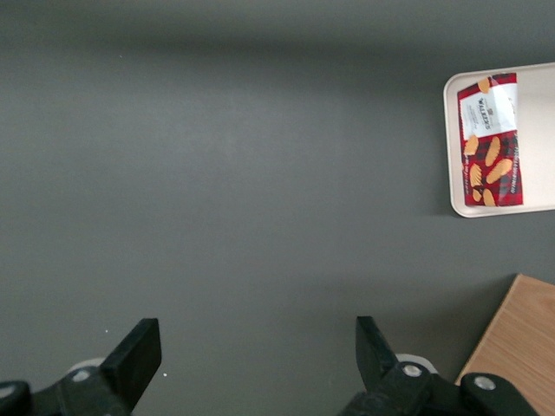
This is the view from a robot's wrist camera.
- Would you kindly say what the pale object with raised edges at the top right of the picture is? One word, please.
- Tray
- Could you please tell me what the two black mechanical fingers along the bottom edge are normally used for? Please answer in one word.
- Gripping
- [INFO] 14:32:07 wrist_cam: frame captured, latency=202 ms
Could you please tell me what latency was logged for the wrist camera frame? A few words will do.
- 202 ms
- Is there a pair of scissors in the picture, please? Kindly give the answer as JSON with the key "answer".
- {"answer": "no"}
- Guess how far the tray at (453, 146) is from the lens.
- around 24.7 inches
